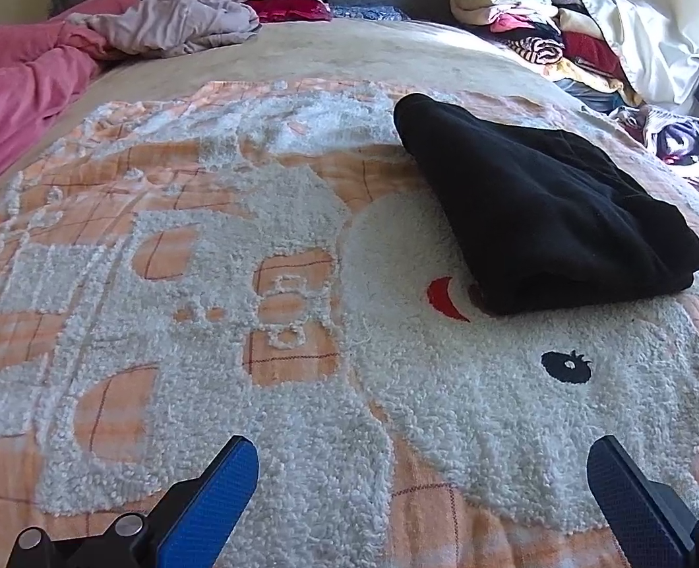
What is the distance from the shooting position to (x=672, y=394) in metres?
0.18

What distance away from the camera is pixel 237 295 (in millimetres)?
232

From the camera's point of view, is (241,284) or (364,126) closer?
(241,284)

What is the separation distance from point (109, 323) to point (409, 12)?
2.03 meters

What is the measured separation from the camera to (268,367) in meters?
0.19

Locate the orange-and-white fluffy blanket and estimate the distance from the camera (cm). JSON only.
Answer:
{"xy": [223, 338], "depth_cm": 20.7}

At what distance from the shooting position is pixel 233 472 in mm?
97

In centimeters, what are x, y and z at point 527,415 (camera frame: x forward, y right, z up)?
(17.2, 8.4, -6.2)

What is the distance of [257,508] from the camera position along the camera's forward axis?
13.5 cm

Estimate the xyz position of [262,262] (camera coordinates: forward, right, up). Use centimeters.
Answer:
(25.7, -5.6, 1.5)

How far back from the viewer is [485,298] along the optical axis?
0.785 ft

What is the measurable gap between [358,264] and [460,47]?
1.10 metres

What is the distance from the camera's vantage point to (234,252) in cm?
26.4

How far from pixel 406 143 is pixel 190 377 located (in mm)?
279

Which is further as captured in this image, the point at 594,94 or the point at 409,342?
the point at 594,94

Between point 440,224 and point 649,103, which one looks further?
point 649,103

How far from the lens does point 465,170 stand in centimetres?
26.6

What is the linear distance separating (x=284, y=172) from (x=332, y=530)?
0.952 feet

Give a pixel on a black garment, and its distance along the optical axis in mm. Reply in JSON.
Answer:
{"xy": [547, 206], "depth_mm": 222}
